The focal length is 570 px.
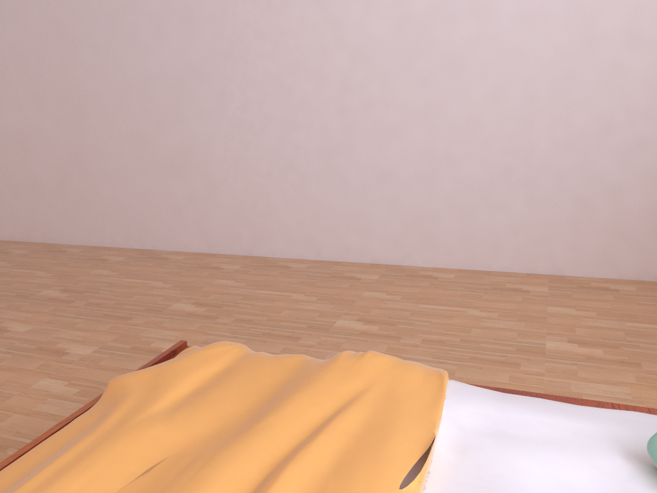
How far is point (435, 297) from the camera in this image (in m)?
2.59

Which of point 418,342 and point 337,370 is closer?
point 337,370

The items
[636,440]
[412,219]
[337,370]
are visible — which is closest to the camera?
[636,440]

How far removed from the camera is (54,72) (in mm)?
3620

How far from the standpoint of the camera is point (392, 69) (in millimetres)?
2852

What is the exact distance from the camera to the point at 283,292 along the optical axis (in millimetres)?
2757

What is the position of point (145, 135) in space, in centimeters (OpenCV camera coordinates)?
(-112, -68, 349)

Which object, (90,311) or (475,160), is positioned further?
(475,160)

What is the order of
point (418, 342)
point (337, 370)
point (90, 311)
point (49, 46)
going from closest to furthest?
point (337, 370)
point (418, 342)
point (90, 311)
point (49, 46)

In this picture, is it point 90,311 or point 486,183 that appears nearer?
point 90,311

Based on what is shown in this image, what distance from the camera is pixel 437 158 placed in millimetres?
2885

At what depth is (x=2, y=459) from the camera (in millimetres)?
1534

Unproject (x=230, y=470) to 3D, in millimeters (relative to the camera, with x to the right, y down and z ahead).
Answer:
(-156, 355, 902)

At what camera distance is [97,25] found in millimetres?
3413

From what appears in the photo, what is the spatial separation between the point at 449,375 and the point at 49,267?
8.48ft

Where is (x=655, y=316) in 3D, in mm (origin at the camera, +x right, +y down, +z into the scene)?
(1303, 278, 2269)

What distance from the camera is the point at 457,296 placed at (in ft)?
8.51

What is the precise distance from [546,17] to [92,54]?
102 inches

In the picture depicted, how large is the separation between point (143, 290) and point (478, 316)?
5.41 ft

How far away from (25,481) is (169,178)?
275 cm

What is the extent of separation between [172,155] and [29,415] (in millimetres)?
2010

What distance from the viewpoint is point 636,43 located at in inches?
96.6

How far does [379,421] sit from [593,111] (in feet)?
6.94
